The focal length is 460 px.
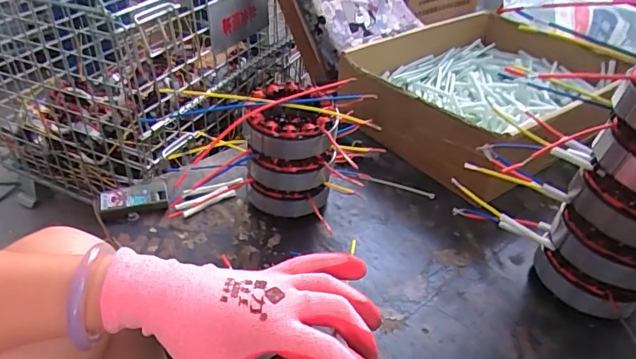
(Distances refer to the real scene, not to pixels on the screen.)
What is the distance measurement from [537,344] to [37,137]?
118.1cm

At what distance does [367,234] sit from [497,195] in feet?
0.55

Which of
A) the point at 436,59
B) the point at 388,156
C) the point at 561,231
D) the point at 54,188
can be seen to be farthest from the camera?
the point at 54,188

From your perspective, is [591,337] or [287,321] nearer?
[287,321]

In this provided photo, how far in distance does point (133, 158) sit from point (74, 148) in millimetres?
198

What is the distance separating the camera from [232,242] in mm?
433

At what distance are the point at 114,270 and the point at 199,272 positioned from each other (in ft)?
0.17

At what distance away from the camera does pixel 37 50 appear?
1043 mm

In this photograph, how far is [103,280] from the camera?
27.6 cm

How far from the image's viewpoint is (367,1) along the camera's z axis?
123.9cm

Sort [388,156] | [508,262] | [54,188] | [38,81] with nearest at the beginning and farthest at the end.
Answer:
1. [508,262]
2. [388,156]
3. [38,81]
4. [54,188]

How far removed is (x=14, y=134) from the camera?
1.17 meters

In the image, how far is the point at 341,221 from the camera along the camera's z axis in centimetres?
47.1

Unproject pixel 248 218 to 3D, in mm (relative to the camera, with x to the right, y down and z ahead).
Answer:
(-71, 40, 461)

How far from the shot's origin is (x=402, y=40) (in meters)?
0.64

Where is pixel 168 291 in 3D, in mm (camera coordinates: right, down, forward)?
(-93, 70, 277)

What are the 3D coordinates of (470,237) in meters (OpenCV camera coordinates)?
(0.150, 0.058, 0.465)

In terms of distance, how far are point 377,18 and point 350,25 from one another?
0.273 feet

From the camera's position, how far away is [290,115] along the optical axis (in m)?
0.46

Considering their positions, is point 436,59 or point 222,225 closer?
point 222,225

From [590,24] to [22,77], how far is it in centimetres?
118.3

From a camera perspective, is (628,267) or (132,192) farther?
(132,192)

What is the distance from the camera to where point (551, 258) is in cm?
41.4
